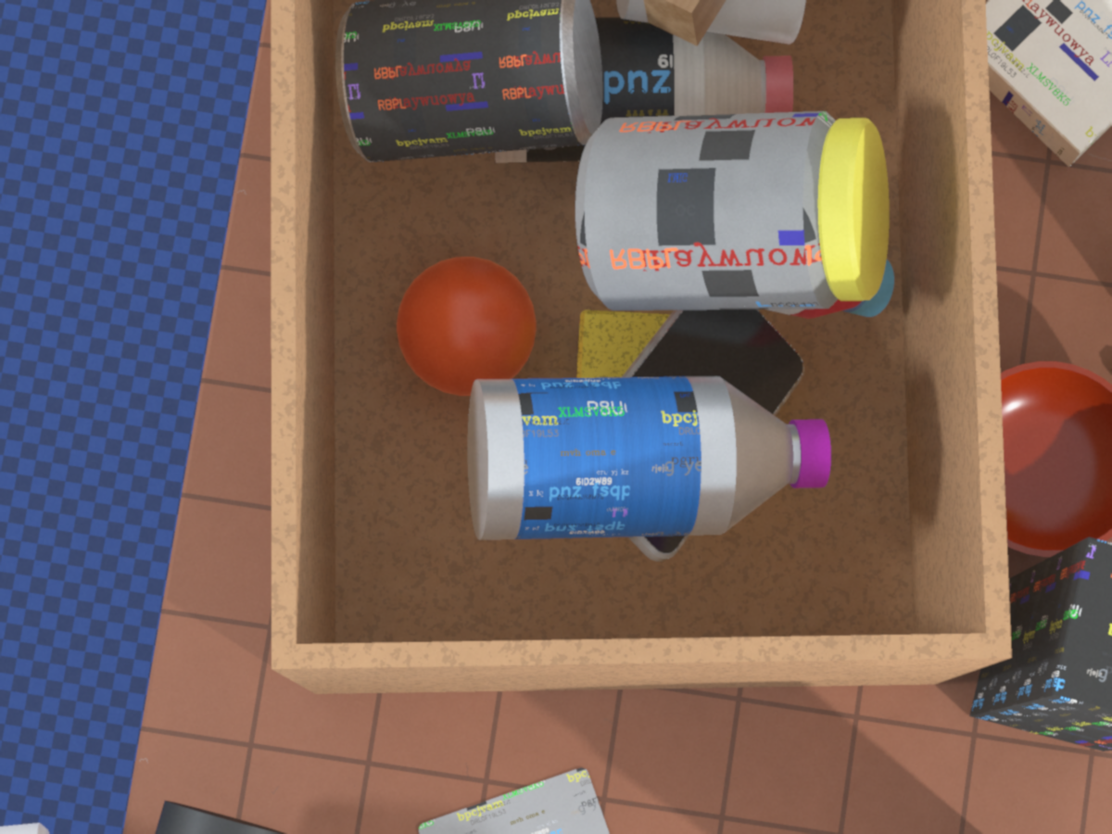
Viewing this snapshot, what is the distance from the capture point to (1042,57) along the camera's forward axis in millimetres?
1352

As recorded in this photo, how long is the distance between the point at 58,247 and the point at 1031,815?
119.3cm

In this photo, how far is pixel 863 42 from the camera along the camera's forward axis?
1381 mm

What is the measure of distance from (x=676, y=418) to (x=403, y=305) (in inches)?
7.74

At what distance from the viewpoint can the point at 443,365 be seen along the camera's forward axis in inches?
51.17

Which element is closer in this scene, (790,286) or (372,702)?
(790,286)

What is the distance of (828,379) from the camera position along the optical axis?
1356mm

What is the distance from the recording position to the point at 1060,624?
3.746 feet

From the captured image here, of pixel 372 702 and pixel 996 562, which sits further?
pixel 372 702

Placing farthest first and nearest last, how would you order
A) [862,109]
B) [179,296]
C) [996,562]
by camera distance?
[179,296] → [862,109] → [996,562]

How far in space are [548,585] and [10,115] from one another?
110.7 cm

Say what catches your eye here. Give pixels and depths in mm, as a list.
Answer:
- bottle (629,457): 1162 mm
- ball (465,324): 1292 mm

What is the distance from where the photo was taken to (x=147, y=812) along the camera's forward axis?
1327 millimetres

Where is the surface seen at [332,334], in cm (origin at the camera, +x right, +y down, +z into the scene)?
(-10.9, -4.0, 134.3)

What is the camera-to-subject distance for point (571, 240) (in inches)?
53.75

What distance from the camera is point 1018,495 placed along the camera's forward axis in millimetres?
1347

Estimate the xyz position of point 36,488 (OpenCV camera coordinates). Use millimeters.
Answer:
(-423, 59, 2250)

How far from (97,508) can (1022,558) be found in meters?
1.084
